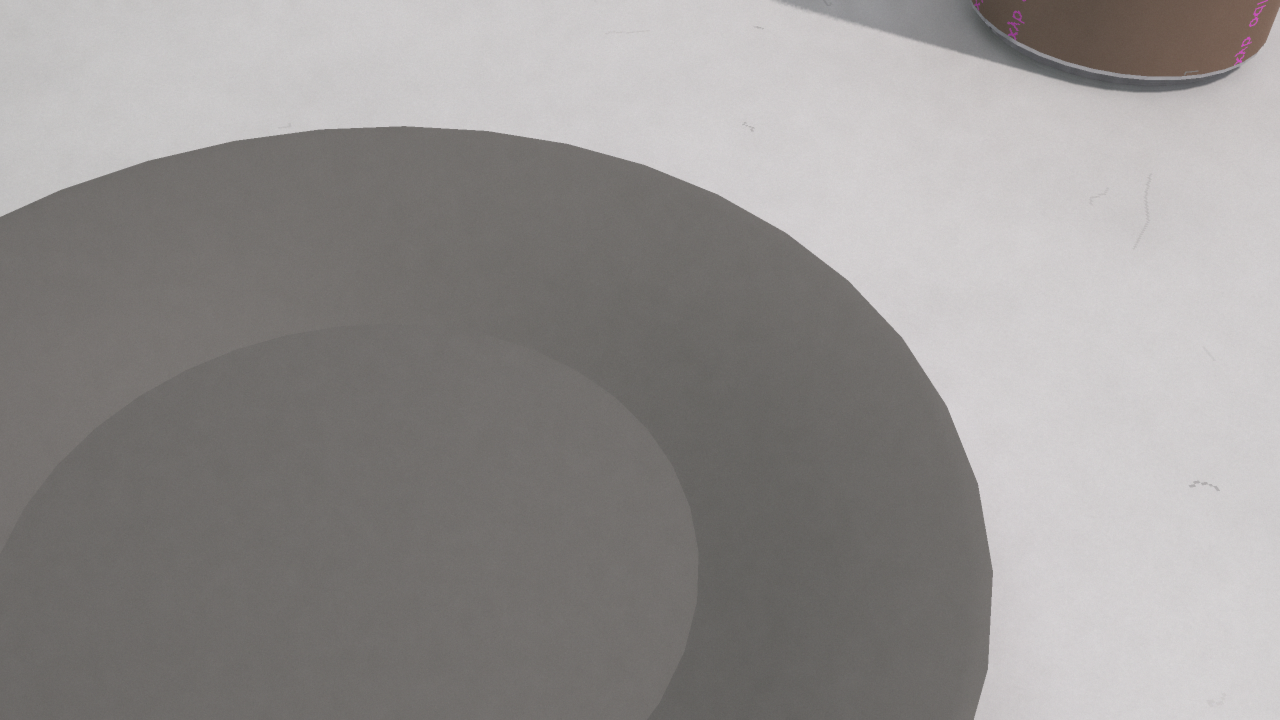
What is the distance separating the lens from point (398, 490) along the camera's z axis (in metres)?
0.209

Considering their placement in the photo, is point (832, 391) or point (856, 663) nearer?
point (856, 663)

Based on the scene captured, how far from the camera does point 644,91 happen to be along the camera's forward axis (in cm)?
30.5

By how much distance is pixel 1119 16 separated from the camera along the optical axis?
0.298 meters

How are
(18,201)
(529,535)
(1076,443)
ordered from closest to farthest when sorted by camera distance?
(529,535) → (1076,443) → (18,201)

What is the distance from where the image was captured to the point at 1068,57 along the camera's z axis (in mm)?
309

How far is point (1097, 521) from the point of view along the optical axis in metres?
0.214

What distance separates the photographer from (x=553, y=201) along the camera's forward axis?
24.7 cm

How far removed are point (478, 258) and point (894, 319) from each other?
7.8cm

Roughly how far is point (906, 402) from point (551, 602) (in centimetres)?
6.3

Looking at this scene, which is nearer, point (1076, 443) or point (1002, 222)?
point (1076, 443)

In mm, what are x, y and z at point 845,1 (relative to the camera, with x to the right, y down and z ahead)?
(52, -92, 339)

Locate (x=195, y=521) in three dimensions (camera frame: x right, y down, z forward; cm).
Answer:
(-6.8, 2.5, 20.4)

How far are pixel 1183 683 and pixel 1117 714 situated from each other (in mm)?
12

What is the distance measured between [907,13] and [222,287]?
0.618 feet

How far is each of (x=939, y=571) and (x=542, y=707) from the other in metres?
0.058

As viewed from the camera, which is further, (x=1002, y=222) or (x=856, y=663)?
(x=1002, y=222)

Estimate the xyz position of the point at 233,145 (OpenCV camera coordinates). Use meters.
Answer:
(-0.077, -0.040, 0.250)

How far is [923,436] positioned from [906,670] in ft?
0.135

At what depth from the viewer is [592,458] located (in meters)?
0.216

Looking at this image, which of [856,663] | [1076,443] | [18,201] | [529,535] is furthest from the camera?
[18,201]

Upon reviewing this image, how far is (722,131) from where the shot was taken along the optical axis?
0.294 meters

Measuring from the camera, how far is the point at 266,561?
19.8 cm
